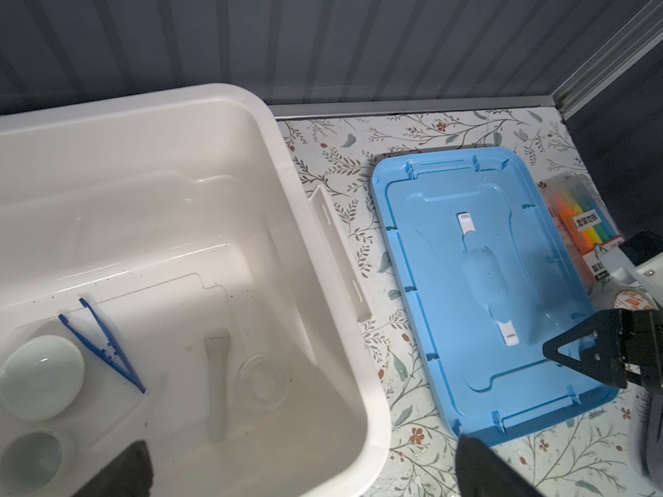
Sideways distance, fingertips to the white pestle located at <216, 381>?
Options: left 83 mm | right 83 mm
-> left 83 mm
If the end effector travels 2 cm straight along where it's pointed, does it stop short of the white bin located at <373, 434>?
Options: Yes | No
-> Yes
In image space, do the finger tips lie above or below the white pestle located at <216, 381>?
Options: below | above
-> below
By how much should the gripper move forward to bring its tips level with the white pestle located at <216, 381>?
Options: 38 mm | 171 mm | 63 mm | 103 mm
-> 171 mm
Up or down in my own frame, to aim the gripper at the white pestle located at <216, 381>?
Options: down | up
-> down
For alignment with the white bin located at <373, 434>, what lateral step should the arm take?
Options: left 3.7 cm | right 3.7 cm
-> right 3.7 cm
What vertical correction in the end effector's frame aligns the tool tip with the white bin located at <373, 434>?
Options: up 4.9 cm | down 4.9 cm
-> down 4.9 cm
